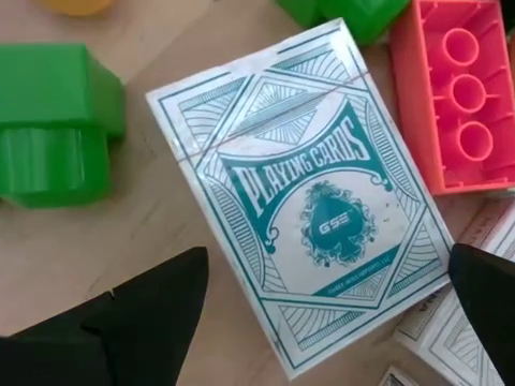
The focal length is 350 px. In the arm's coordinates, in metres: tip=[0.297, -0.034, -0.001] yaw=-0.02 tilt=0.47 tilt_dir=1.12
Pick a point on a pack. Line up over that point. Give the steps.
Pack: pixel (308, 193)
Spot straight below the gripper: (326, 256)
Gap right in the picture ≈ -0.007 m
Gap up in the picture ≈ 0.019 m
Picture right, in the arm's axes = (cos(yaw), sin(yaw)) = (cos(-0.02), sin(-0.02)) = (1.000, -0.020)
Picture up, in the arm's axes = (-sin(yaw), cos(yaw)) = (0.020, 1.000)
Move = gap right × picture right + gap up × picture up = -0.007 × (1.000, -0.020) + 0.019 × (0.020, 1.000) = (-0.007, 0.019) m
Target = tip + move = (0.297, -0.034) + (-0.007, 0.019) = (0.290, -0.015) m
Distance to move = √((-0.007)² + 0.019²) = 0.02025 m
Lined up to begin with (within 0.02 m)? 0.02025 ≥ 0.02, so no
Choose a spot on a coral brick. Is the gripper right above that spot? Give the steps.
Coral brick: pixel (453, 97)
Spot straight below the gripper: (326, 256)
Gap right in the picture ≈ 0.041 m
Gap up in the picture ≈ 0.051 m
Picture right, in the arm's axes = (cos(yaw), sin(yaw)) = (cos(-0.02), sin(-0.02)) = (1.000, -0.020)
Picture up, in the arm's axes = (-sin(yaw), cos(yaw)) = (0.020, 1.000)
Move = gap right × picture right + gap up × picture up = 0.041 × (1.000, -0.020) + 0.051 × (0.020, 1.000) = (0.042, 0.050) m
Target = tip + move = (0.297, -0.034) + (0.042, 0.050) = (0.339, 0.016) m
Distance to move = √(0.042² + 0.050²) = 0.065 m
Lined up (within 0.02 m)? 0.065 ≥ 0.02, so no
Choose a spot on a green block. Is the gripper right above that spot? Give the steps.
Green block: pixel (30, 122)
Spot straight below the gripper: (326, 256)
Gap right in the picture ≈ -0.081 m
Gap up in the picture ≈ 0.036 m
Picture right, in the arm's axes = (cos(yaw), sin(yaw)) = (cos(-0.02), sin(-0.02)) = (1.000, -0.020)
Picture up, in the arm's axes = (-sin(yaw), cos(yaw)) = (0.020, 1.000)
Move = gap right × picture right + gap up × picture up = -0.081 × (1.000, -0.020) + 0.036 × (0.020, 1.000) = (-0.080, 0.038) m
Target = tip + move = (0.297, -0.034) + (-0.080, 0.038) = (0.217, 0.004) m
Distance to move = √((-0.080)² + 0.038²) = 0.089 m
Lined up (within 0.02 m)? 0.089 ≥ 0.02, so no
